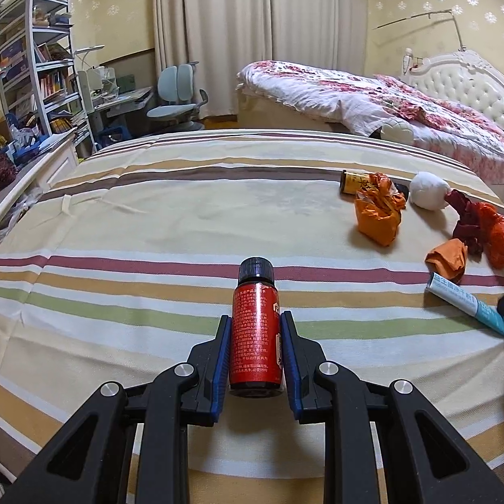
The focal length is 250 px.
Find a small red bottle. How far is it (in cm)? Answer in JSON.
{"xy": [256, 333], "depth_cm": 9.9}
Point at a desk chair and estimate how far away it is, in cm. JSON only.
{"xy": [175, 95], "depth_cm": 186.1}
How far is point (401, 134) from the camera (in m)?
0.476
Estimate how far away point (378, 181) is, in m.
0.173
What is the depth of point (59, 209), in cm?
23.5
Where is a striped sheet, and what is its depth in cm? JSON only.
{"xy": [171, 216], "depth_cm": 20.8}
